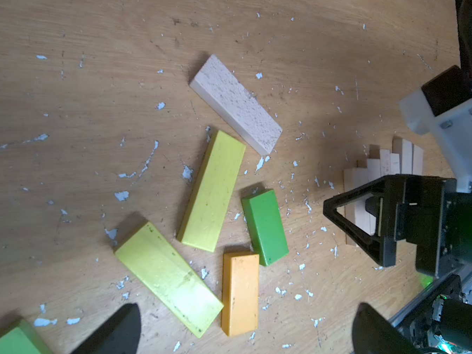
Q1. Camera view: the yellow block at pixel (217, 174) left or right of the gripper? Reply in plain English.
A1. Horizontally, the yellow block at pixel (217, 174) is offset from the gripper to the left.

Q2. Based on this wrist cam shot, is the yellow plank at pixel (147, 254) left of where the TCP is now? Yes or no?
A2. yes

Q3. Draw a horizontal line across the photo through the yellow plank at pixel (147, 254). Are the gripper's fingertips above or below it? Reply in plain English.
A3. The gripper's fingertips appear below the yellow plank at pixel (147, 254) in the photo.

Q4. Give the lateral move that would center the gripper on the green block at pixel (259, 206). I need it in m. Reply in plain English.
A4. The side offset from the fingertips to the green block at pixel (259, 206) works out to 0.018 meters to the right.

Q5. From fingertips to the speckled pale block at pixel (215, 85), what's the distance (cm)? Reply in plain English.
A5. Measured at the fingertips, my distance to the speckled pale block at pixel (215, 85) is 16.0 centimeters.

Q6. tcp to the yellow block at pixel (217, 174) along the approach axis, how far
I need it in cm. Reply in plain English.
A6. In the gripper's forward direction, the gap from the tips to the yellow block at pixel (217, 174) measures 11.2 centimeters.

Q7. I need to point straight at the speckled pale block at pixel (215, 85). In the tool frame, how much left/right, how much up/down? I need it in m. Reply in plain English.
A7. In the gripper's frame, pointing the fingers straight at the speckled pale block at pixel (215, 85) calls for a shift of 0.020 meters to the left and 0.067 meters up.

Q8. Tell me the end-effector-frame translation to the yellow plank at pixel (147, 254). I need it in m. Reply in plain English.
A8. In gripper coordinates, the offset from the fingertips to the yellow plank at pixel (147, 254) is 0.064 meters to the left, 0.027 meters down and 0.061 meters forward.

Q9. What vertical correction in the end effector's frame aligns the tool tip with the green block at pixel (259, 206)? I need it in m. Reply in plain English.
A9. The up/down offset of the green block at pixel (259, 206) from the tool axis, in gripper coordinates, is 0.027 meters down.

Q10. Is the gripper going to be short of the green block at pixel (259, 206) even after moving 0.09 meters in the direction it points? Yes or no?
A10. yes

